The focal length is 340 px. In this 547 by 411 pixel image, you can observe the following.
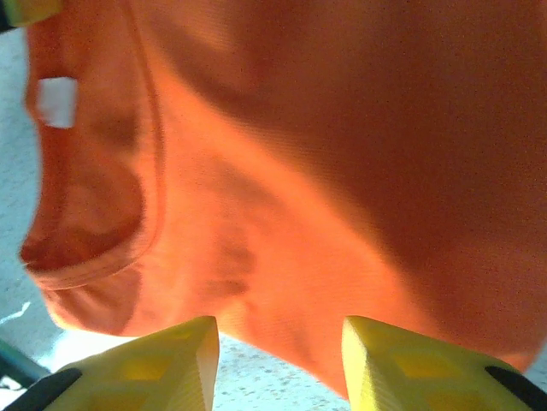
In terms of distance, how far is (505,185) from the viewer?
124 millimetres

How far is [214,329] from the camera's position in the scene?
3.58 inches

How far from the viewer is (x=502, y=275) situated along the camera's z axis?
0.430 feet

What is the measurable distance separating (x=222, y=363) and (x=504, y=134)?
20.9 cm

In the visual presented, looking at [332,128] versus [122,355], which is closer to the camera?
[122,355]

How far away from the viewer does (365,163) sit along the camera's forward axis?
0.447ft

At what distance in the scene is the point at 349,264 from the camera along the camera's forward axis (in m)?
0.153

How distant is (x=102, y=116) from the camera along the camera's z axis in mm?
187

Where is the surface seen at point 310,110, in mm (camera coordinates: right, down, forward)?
(15, -41, 139)

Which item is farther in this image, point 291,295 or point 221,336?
point 221,336

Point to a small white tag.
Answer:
[59, 101]

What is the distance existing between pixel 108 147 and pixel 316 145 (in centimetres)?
12.3

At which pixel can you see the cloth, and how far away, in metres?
[342, 128], 0.137 metres

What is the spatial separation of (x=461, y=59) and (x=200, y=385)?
13.2 cm

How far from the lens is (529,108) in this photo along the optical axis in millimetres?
115

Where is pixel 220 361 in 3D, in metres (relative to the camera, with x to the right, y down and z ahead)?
(-0.038, 0.105, 0.230)

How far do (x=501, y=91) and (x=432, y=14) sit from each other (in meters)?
0.036

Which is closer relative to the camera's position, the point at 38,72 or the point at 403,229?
the point at 403,229

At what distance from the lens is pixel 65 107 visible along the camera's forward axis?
0.195 meters
